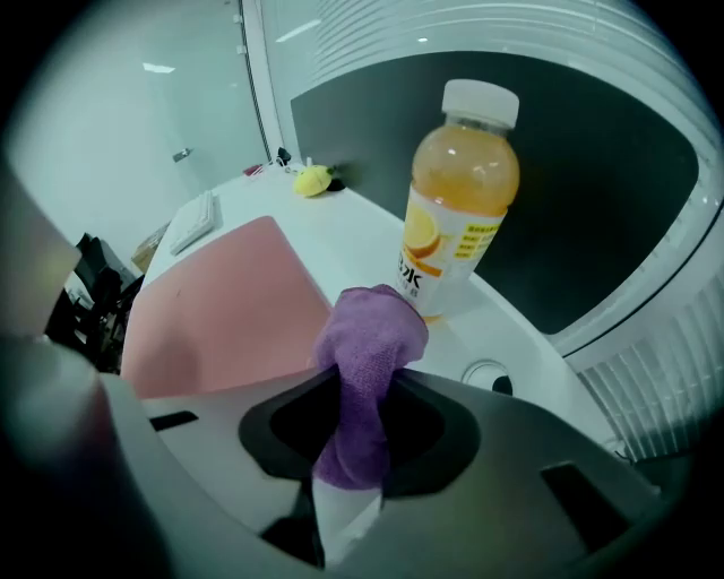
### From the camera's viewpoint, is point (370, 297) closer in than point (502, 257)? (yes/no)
yes

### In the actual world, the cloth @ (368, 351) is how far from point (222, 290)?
25.3 cm

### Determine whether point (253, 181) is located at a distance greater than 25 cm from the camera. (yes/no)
yes

